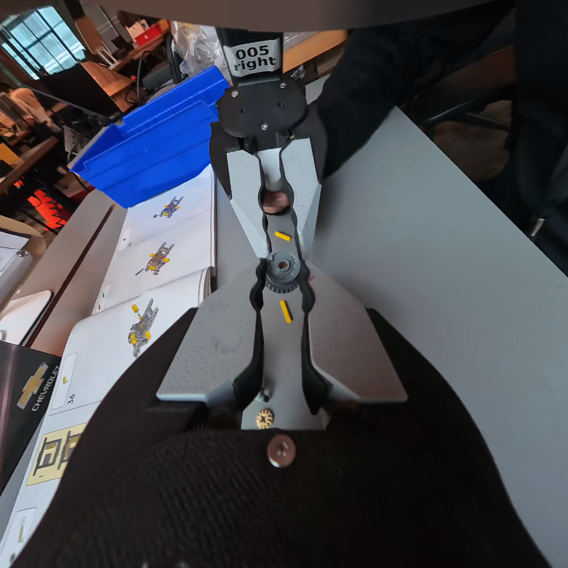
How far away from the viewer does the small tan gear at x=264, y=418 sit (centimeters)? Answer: about 17.0 cm
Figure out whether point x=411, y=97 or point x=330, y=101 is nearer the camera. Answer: point x=330, y=101
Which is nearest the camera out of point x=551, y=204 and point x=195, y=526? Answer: point x=195, y=526
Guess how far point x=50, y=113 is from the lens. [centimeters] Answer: about 327.2 cm
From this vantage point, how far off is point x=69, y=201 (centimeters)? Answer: about 191.9 cm
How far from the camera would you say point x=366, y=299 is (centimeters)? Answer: about 19.6 cm
